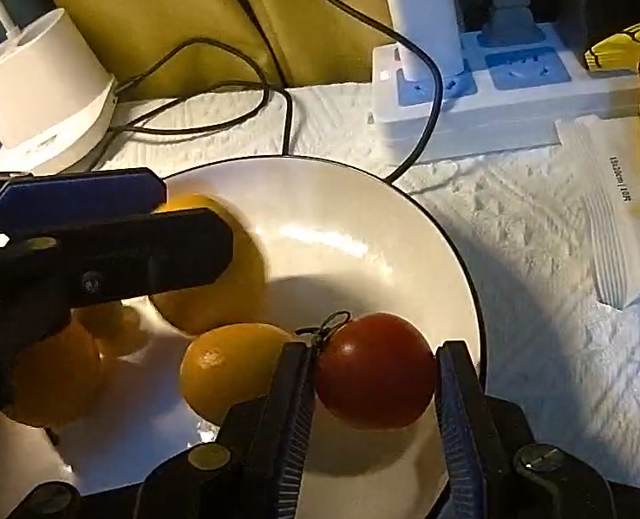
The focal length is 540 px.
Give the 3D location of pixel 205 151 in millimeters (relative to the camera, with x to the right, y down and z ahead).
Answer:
(-62, -57, 280)

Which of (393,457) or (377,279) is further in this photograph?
(377,279)

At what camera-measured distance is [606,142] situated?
17.7 cm

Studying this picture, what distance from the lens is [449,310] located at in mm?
145

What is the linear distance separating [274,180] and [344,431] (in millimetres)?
98

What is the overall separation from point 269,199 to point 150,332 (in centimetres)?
6.8

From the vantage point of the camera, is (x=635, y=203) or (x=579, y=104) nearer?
(x=635, y=203)

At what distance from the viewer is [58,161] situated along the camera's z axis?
11.40 inches

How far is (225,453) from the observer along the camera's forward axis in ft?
0.27

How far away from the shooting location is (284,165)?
0.20 meters

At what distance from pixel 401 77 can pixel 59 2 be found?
24.5 centimetres

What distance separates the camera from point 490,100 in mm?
204

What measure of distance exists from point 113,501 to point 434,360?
0.07 metres

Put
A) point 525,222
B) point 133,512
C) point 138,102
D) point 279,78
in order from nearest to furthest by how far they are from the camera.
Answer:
1. point 133,512
2. point 525,222
3. point 279,78
4. point 138,102

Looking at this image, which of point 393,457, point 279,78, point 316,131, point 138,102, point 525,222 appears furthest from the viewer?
point 138,102

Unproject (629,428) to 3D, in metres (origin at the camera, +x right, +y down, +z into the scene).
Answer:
(0.086, 0.050, 0.128)

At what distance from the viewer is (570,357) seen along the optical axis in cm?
14.9

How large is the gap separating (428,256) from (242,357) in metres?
0.06

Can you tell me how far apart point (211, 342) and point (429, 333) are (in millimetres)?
61

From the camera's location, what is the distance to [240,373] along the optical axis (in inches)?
5.48

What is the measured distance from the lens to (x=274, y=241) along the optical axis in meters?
0.20

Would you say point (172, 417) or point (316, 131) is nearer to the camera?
point (172, 417)

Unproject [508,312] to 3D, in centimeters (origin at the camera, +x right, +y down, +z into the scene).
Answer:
(6.1, 1.8, 16.6)
